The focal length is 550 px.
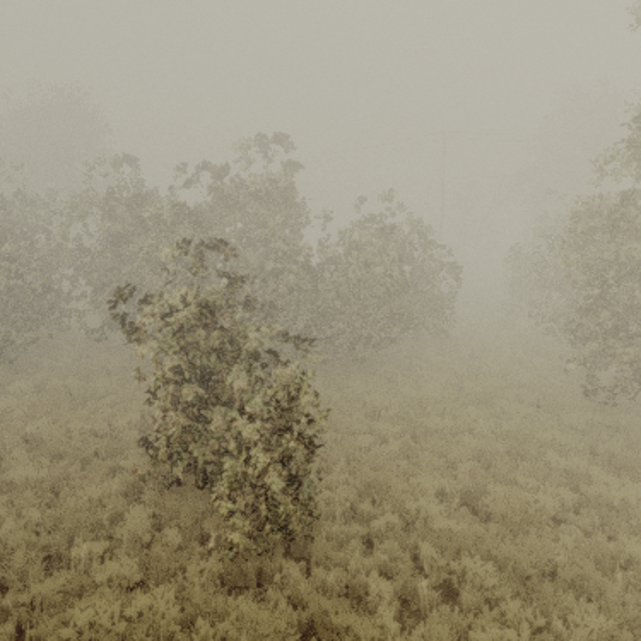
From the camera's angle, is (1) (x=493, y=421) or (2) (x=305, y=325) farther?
(2) (x=305, y=325)

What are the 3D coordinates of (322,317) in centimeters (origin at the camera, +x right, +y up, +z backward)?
(4, 17, -1751)

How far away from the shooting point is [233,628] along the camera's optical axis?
266 inches

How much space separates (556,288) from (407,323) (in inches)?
233

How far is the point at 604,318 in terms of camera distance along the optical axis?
13.1 meters

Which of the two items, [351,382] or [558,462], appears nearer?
[558,462]

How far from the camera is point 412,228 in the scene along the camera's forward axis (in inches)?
741

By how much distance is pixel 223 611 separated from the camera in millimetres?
6920

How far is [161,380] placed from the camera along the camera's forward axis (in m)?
8.29

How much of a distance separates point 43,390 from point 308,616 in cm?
1115

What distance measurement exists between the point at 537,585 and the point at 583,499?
2609 mm

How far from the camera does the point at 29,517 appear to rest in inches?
360

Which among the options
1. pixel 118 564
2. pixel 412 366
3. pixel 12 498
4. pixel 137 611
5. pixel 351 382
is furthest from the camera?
pixel 412 366

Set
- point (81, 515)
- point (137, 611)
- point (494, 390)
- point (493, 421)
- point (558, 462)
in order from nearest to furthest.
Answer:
1. point (137, 611)
2. point (81, 515)
3. point (558, 462)
4. point (493, 421)
5. point (494, 390)

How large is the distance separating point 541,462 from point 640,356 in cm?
352

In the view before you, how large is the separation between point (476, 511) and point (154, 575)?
542 centimetres

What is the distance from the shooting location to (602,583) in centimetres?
728

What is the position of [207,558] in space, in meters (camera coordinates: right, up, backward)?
(-1.66, -3.42, -8.31)

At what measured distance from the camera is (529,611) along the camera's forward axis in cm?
678

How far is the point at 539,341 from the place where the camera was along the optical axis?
2203cm

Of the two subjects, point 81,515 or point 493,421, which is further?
point 493,421

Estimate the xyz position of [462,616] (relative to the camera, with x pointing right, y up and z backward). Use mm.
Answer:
(1621, -3362, -6730)

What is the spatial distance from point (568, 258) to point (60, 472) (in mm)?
12369
